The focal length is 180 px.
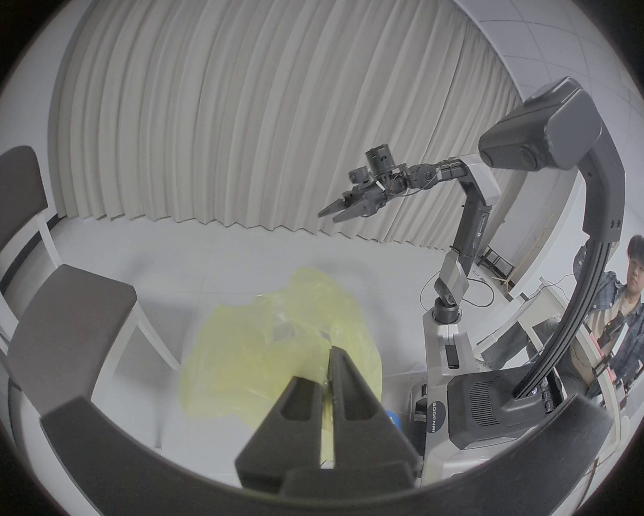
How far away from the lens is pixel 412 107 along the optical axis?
1.028 metres

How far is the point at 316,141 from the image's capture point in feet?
3.722

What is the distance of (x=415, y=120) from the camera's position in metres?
1.077

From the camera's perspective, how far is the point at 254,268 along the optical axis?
3.550 feet

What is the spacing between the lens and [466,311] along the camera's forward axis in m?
1.309

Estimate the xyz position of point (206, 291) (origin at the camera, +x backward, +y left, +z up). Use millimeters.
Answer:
(-835, 608, -178)

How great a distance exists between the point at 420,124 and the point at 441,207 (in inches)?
39.01

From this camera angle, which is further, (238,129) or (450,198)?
(450,198)

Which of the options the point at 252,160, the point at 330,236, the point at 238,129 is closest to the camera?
the point at 238,129

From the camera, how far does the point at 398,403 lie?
1.451 feet

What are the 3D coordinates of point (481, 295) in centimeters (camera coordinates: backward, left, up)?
(-163.2, -186.3, -43.7)

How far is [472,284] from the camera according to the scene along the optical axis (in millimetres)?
1772

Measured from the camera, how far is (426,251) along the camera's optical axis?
210.0 cm

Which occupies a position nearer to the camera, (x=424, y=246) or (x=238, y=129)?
(x=238, y=129)

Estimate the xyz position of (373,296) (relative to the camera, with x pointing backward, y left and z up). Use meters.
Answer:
(-1.185, -0.353, -0.267)

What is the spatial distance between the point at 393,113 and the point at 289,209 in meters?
1.144

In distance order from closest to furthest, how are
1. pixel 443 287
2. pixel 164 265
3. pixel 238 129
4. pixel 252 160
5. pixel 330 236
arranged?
1. pixel 443 287
2. pixel 164 265
3. pixel 238 129
4. pixel 252 160
5. pixel 330 236

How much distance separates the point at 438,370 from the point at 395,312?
2.458ft

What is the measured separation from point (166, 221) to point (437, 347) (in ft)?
5.993

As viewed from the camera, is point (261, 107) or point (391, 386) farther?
point (261, 107)

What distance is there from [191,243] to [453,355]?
148.9 cm

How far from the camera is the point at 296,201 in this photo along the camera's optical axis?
4.589ft

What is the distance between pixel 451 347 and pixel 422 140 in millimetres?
1522
